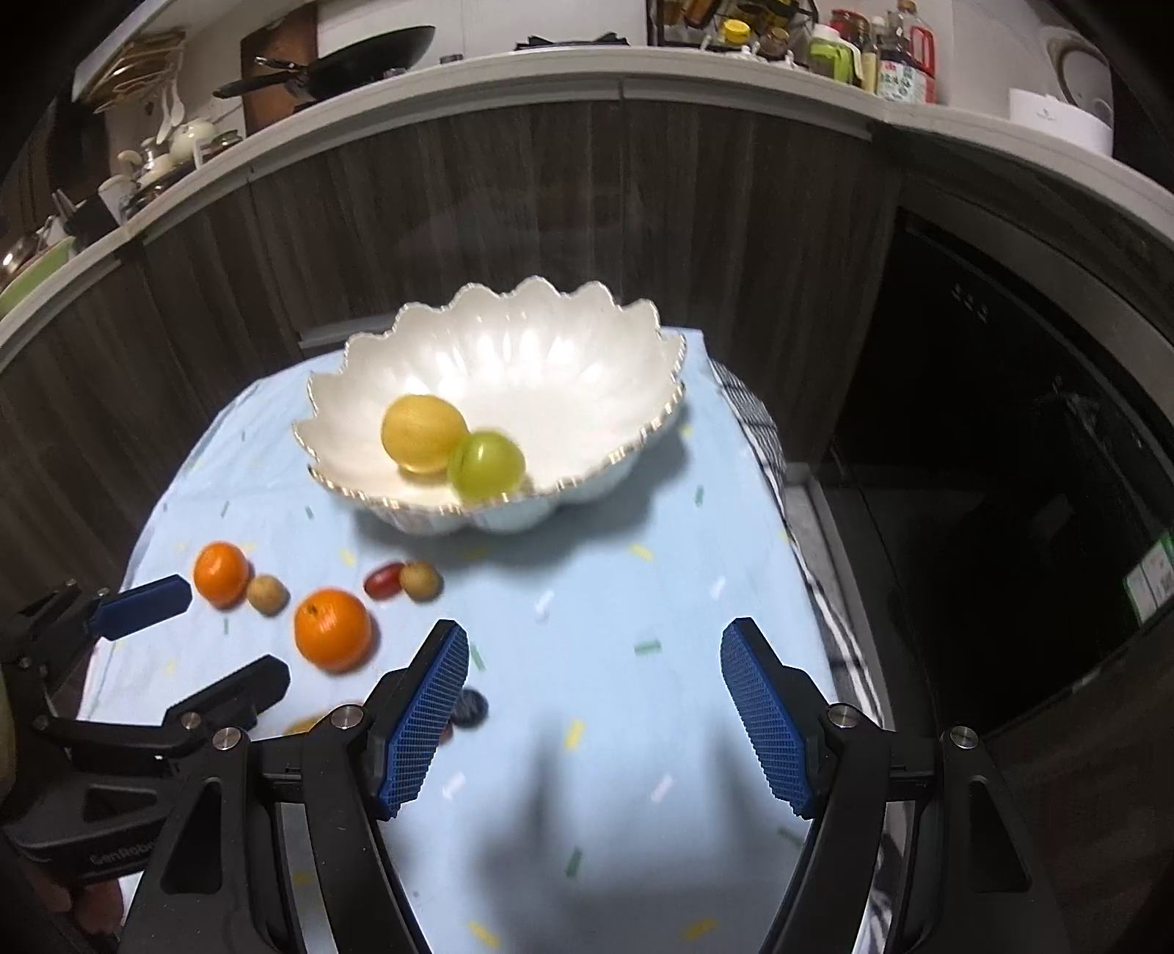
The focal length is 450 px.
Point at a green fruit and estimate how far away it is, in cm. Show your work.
Position in the image: (486, 465)
Opposite edges: (449, 480), (521, 452)
Size in the image = sqrt((521 - 449)**2 + (480 - 452)**2) = 77 px
Actual size ~ 4.5 cm
Distance from the camera = focal length * actual size / size in the image = 450 * 4.5 / 77 = 26.3 cm
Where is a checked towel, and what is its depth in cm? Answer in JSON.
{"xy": [764, 434], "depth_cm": 33.5}
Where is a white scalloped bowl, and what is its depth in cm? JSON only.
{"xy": [624, 456], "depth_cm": 22.4}
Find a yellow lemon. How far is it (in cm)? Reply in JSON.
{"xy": [424, 434], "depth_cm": 26.7}
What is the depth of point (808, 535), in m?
0.841
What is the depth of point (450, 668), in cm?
9.8
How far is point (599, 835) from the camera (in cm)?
15.9
